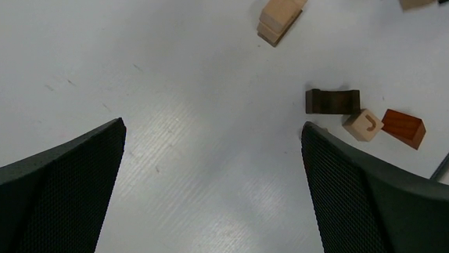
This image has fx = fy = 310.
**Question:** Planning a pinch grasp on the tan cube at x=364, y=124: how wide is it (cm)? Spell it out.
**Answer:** three centimetres

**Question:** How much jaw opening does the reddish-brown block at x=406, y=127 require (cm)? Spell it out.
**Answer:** three centimetres

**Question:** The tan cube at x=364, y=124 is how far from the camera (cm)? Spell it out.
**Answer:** thirty-seven centimetres

